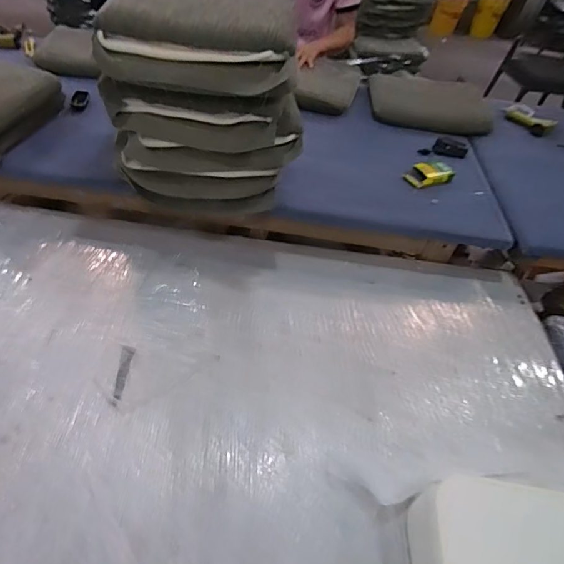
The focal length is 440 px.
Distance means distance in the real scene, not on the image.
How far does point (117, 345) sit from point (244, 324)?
12.59 inches

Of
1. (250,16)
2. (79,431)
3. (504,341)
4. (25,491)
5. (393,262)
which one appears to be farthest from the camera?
(393,262)

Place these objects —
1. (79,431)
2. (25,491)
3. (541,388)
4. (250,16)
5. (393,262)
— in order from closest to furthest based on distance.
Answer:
(25,491), (79,431), (250,16), (541,388), (393,262)

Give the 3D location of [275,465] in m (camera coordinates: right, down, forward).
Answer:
(-0.015, 0.373, 0.862)

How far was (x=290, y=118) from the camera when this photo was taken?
112.2 centimetres

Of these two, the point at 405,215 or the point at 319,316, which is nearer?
the point at 319,316

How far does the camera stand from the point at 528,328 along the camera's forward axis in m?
1.30

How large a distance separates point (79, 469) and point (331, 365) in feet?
2.00

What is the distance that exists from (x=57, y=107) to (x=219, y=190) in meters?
0.75

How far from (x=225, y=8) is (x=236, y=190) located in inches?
15.41

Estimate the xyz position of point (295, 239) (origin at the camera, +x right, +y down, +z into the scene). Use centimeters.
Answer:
(6.2, -21.7, 240.5)

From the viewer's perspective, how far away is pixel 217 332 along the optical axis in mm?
1076

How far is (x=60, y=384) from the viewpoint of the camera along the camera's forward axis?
897 millimetres

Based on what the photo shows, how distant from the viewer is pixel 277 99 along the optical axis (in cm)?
105.7

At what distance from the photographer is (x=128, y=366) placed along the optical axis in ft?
3.12

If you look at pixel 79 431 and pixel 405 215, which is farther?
pixel 405 215

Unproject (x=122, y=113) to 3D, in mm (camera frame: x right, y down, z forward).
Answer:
(-379, -393, 1037)

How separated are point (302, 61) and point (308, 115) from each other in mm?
323

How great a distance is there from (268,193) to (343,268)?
32.8cm

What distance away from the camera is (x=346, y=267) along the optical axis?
135.0 centimetres

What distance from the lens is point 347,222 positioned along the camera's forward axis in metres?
1.48

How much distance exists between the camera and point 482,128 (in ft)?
6.01

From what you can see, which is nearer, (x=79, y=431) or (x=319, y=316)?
(x=79, y=431)
